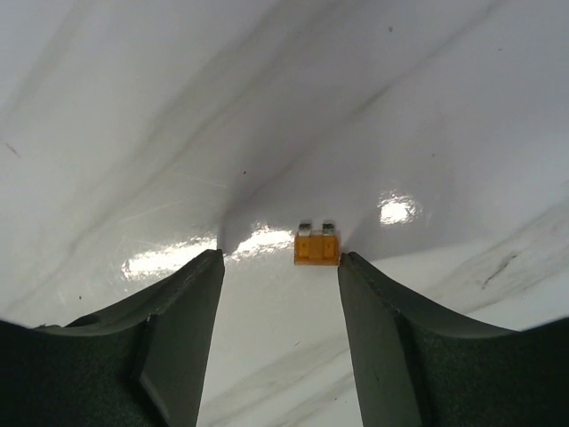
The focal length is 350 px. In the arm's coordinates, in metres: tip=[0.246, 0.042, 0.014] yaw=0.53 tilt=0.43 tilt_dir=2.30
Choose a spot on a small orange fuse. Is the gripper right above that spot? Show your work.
Small orange fuse: pixel (316, 248)
Going straight down, the gripper lands at: (275, 251)
Error right in the image: about 0.018 m
Error up in the image: about 0.005 m
Image right, in the arm's axes = (cos(yaw), sin(yaw)) = (cos(0.53), sin(0.53)) = (0.863, 0.506)
Image up, in the arm's axes = (-sin(yaw), cos(yaw)) = (-0.506, 0.863)
Move = error right * image right + error up * image up = 0.018 * (0.863, 0.506) + 0.005 * (-0.506, 0.863) = (0.013, 0.013) m
Target = tip + move = (0.246, 0.042) + (0.013, 0.013) = (0.259, 0.055) m
Length of the move = sqrt(0.013^2 + 0.013^2) = 0.018 m
Lined up (within 0.02 m)? 0.018 < 0.02, so yes
